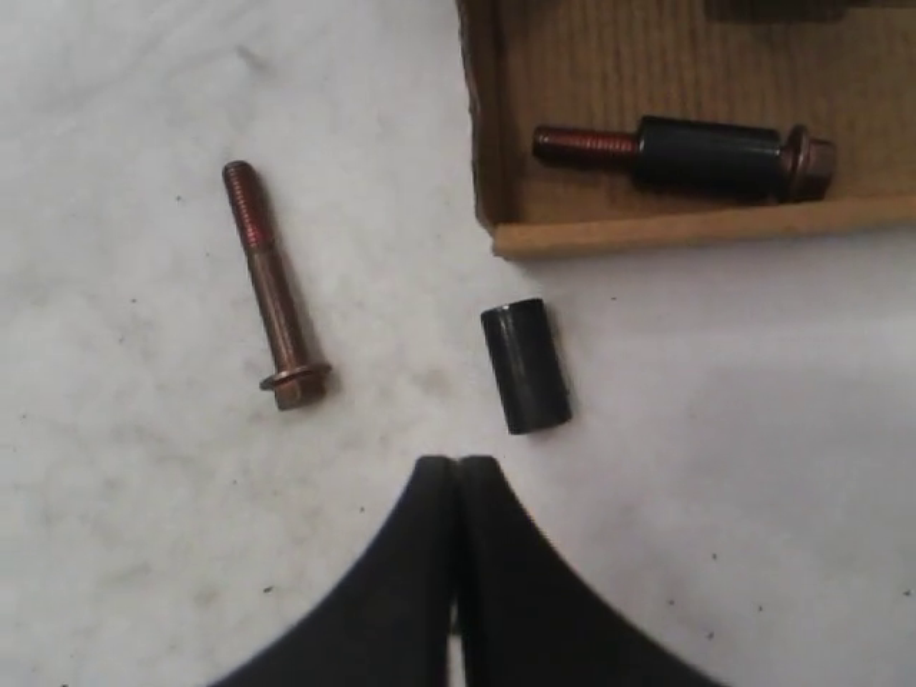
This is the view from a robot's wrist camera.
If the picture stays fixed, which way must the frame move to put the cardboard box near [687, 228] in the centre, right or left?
Right.

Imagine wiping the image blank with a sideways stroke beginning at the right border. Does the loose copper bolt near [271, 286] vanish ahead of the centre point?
No.

